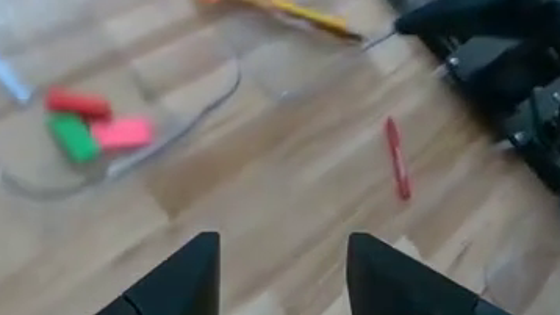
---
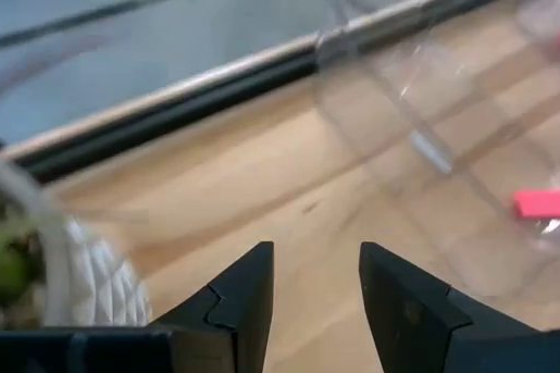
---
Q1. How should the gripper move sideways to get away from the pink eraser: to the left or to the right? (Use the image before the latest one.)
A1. right

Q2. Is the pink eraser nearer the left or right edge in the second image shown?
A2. right

